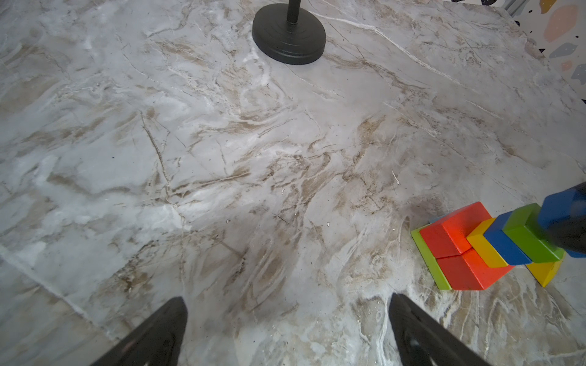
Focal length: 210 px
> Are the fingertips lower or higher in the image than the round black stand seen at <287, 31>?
Lower
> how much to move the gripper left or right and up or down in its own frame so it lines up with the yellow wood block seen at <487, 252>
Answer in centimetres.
17.3cm right / 3.5cm down
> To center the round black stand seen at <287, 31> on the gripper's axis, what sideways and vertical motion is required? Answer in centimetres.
0.2cm right / 15.0cm up
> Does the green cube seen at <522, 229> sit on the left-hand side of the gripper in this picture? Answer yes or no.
No
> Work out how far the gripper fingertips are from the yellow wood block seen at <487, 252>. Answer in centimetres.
19.2cm
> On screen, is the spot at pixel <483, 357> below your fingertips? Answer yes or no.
Yes
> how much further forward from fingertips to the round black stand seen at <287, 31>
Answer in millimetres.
308mm
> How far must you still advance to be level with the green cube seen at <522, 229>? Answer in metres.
0.060m
